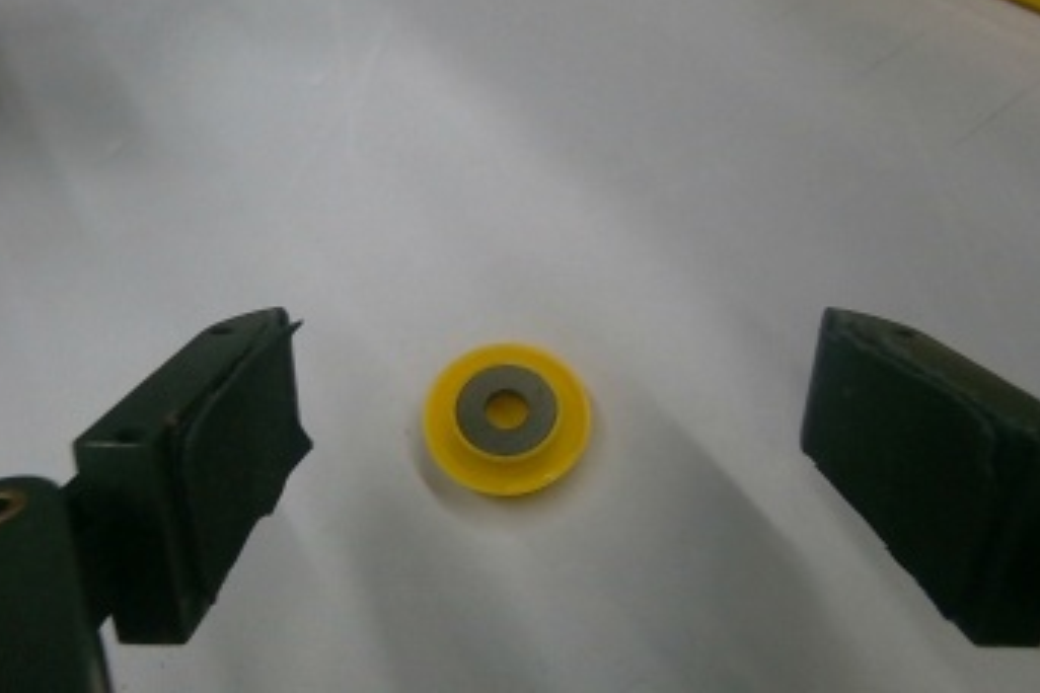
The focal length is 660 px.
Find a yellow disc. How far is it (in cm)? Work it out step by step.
Location: (518, 472)
Endpoints: (424, 419), (588, 419)
Apparent size = 588 - 424 = 164 px
True size: about 2.9 cm
Distance = focal length * true size / apparent size = 660 * 2.9 / 164 = 11.7 cm
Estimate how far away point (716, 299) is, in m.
0.136
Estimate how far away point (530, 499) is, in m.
0.114
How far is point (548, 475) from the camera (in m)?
0.110
